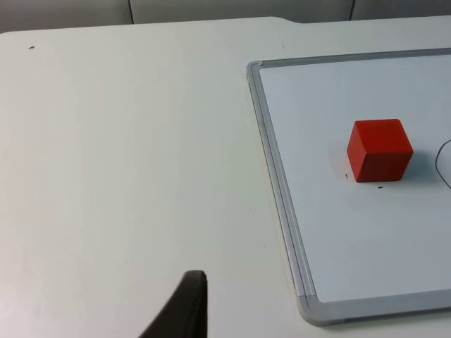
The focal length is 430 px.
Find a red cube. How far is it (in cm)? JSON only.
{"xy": [380, 149], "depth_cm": 44.5}
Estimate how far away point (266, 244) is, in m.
0.440
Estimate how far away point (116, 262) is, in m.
0.427
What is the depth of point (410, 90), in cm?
59.3
